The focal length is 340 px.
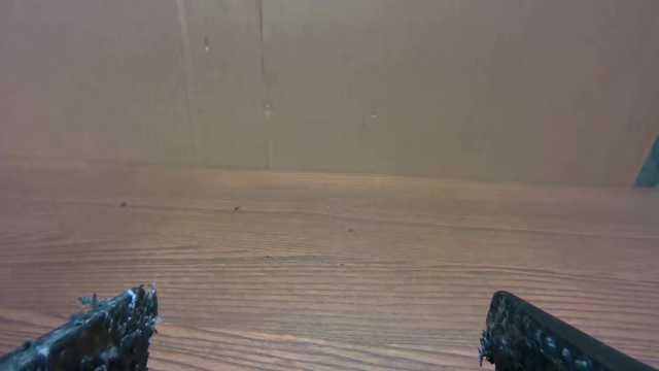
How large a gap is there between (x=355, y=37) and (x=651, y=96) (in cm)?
48.8

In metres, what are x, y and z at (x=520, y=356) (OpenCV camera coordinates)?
(0.047, 0.042, 0.081)

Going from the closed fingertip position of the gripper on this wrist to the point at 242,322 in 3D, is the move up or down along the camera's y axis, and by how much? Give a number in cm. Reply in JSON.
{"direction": "down", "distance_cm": 9.7}

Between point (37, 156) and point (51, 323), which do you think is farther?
point (37, 156)

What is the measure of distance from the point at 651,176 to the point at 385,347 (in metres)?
0.621

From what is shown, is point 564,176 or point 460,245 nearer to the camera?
point 460,245

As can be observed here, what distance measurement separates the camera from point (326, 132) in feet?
2.017

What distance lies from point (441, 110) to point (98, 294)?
21.74 inches

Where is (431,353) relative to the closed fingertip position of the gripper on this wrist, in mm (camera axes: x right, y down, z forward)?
(92, 113, 194)

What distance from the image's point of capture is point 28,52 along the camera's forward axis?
60.8 cm

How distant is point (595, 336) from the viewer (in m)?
0.306

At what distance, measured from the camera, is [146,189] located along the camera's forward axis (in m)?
0.572

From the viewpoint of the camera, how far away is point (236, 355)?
0.287 meters

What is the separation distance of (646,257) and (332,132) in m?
0.476

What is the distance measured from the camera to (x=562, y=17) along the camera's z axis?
504 millimetres

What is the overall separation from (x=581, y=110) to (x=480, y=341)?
47.1cm

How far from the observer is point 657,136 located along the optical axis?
560 millimetres

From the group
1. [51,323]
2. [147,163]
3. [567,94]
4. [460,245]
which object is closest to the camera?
[51,323]

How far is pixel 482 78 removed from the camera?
55.1 centimetres

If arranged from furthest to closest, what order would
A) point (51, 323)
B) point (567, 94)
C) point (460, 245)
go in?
point (567, 94) → point (460, 245) → point (51, 323)

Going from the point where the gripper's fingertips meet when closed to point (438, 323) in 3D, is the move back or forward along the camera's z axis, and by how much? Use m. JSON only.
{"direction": "forward", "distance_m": 0.224}

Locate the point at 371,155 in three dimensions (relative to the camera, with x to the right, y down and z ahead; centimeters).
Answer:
(8.3, -5.3, 62.4)

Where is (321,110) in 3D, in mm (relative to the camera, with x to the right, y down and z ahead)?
(-9, -131, 600)

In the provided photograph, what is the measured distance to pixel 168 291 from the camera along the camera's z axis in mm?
354

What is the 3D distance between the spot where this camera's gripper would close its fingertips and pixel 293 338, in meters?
0.236

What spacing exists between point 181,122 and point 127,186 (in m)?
0.151

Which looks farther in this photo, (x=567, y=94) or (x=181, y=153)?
(x=181, y=153)
